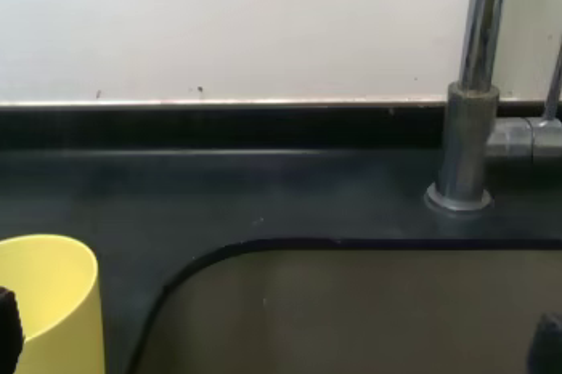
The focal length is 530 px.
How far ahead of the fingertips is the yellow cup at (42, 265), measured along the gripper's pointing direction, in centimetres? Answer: About 12.5 cm
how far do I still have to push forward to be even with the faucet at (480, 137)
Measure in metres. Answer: About 0.268 m
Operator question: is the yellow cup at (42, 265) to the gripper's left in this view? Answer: Yep
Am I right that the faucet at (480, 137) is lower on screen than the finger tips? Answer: Nope
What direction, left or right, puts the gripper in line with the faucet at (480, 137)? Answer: Right
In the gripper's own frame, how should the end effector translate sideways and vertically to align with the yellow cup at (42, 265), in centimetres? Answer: Left 11.5 cm, then down 9.7 cm
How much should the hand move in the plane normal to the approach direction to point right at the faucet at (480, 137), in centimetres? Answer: Right 14.3 cm, then down 9.9 cm
